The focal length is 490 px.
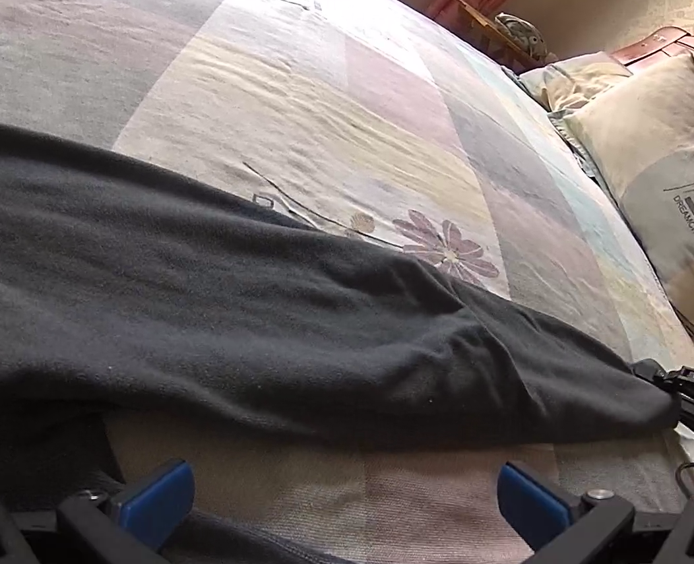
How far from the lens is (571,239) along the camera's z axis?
24.84 inches

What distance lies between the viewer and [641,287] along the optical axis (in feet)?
2.39

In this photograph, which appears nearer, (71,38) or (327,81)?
(71,38)

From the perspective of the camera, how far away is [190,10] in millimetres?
461

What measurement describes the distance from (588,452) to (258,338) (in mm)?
284

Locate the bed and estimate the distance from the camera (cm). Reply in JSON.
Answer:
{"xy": [325, 123], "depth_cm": 43.9}

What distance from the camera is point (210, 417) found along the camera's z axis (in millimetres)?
193

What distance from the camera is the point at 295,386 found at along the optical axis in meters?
0.23

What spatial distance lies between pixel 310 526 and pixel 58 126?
0.27 meters

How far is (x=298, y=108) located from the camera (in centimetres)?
42.9

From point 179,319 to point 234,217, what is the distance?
0.08 m

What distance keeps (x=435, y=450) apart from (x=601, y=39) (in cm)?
215.4

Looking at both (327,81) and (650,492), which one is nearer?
(650,492)

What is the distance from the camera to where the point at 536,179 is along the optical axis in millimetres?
713

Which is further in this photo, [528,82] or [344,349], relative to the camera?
[528,82]

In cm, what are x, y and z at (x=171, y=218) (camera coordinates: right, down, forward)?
(-9.5, -3.7, 25.5)

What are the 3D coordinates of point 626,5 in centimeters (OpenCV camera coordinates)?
(119.1, -125.4, 164.6)

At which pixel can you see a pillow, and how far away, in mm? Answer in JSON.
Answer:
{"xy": [689, 187], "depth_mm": 819}

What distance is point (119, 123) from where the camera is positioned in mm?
291
